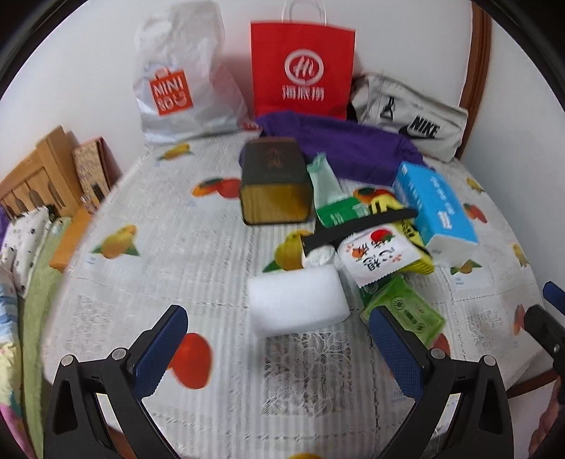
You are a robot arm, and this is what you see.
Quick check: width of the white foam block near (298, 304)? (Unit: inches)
Around 2 in across.
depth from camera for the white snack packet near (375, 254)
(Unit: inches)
The depth is 7 in.
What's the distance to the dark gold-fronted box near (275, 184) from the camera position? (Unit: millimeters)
Depth: 221 mm.
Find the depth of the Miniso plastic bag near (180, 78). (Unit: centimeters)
Around 28 cm.
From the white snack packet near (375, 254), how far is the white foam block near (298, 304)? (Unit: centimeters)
Looks like 8 cm.
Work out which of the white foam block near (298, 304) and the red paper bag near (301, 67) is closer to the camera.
The white foam block, it seems.
